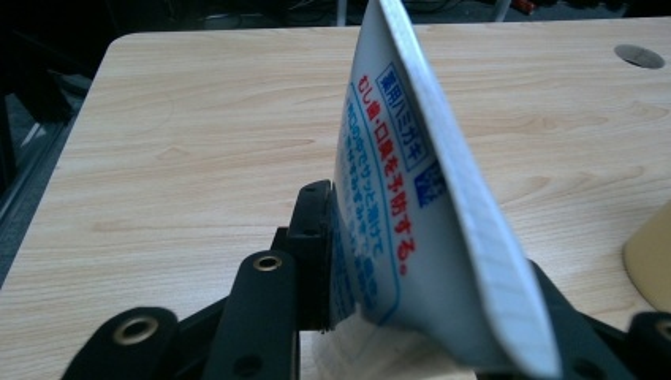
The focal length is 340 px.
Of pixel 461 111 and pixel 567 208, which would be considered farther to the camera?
pixel 461 111

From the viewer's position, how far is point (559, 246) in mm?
217

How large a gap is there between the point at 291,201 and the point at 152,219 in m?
0.086

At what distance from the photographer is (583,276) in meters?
0.205

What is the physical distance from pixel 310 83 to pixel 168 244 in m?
0.184

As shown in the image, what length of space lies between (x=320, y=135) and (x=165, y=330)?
0.217 meters

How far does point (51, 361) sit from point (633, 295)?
31.1cm

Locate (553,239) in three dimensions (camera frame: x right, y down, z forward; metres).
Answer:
(0.140, 0.032, 0.219)

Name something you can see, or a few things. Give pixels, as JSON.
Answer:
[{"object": "toothpaste tube", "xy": [412, 206]}]

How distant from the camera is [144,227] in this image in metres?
0.208

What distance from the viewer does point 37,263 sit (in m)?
0.189

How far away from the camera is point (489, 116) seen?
29.4cm

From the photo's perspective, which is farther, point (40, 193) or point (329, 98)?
point (40, 193)

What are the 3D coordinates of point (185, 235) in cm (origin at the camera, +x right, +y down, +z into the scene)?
(-9.0, 2.7, 20.6)

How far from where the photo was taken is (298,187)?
23.4 cm

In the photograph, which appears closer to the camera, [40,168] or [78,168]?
[78,168]

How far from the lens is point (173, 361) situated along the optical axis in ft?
0.201

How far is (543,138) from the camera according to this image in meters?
0.281
